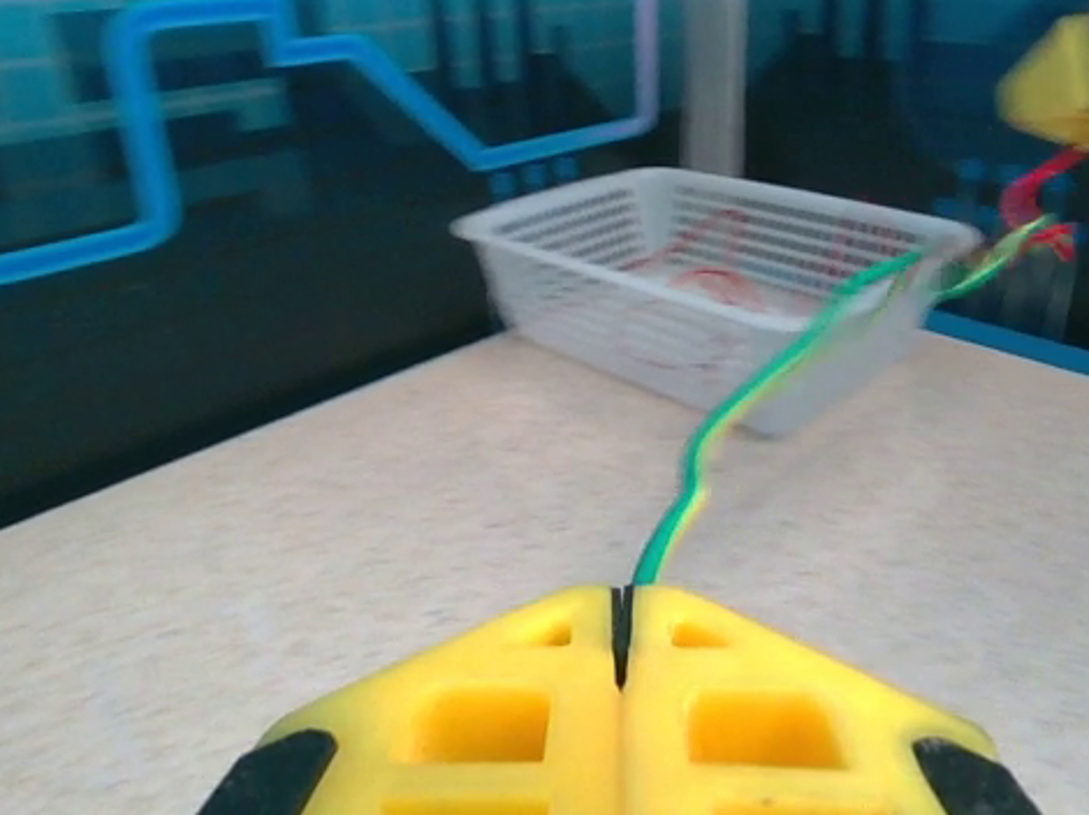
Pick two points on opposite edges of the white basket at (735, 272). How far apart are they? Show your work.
Physical size: about 34.8 cm
Edges: (478, 251), (912, 338)
Size in the image = sqrt((912 - 478)^2 + (338 - 251)^2) = 443 px
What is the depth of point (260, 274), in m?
0.647
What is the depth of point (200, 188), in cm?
60.3
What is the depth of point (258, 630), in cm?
45.2
